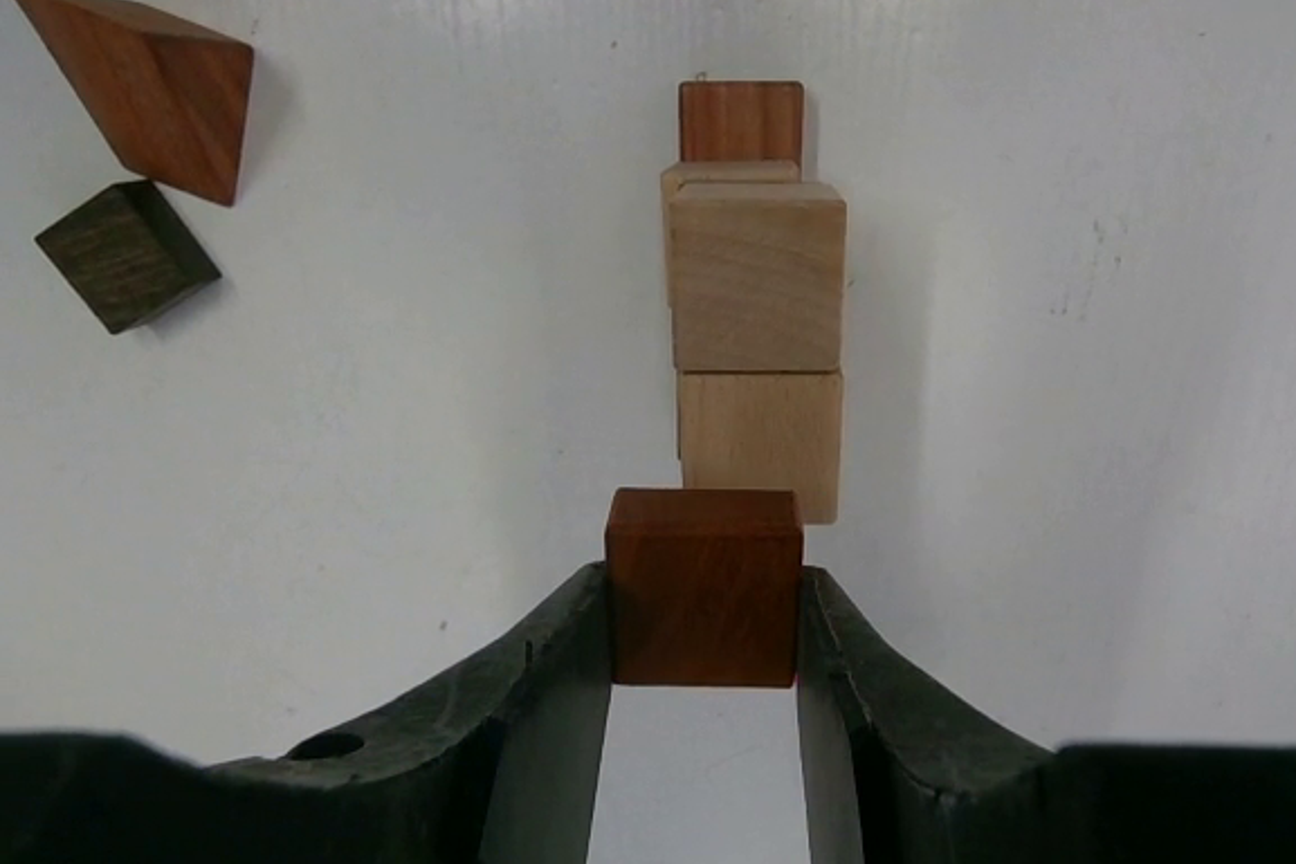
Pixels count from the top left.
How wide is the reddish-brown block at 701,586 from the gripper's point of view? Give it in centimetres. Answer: 2.9 cm
